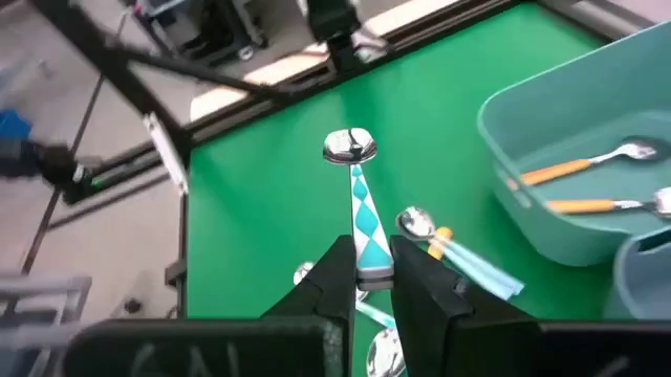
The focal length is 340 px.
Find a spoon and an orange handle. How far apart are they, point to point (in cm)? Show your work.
Spoon: at (415, 224), depth ≈ 41.4 cm
Orange handle: at (548, 173), depth ≈ 40.7 cm
Difference in the image plane ≈ 17.2 cm
Depth difference = 41.4 − 40.7 = 0.7 cm
Distance = √(difference in the image plane² + depth difference²) = √(17.2² + 0.7²) = 17.2 cm
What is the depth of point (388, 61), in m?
0.65
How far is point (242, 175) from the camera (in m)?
0.59
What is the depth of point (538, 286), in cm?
35.0
